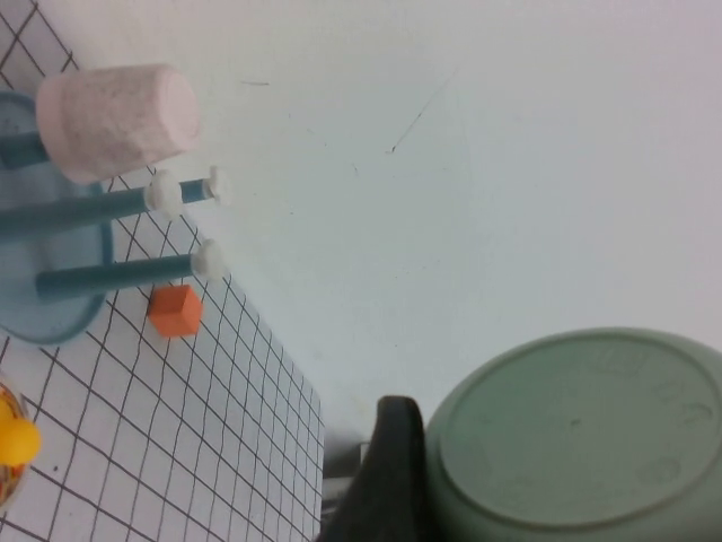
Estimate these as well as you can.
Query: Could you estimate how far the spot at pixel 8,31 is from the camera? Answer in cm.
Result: 56.4 cm
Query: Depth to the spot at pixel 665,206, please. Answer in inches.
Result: 28.7 in
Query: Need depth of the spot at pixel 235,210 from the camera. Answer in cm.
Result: 76.0 cm
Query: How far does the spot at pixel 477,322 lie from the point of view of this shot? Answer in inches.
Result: 34.6 in
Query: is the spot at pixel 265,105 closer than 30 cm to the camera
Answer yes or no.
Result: no
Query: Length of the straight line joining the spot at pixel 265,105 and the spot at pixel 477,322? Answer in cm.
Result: 39.5 cm
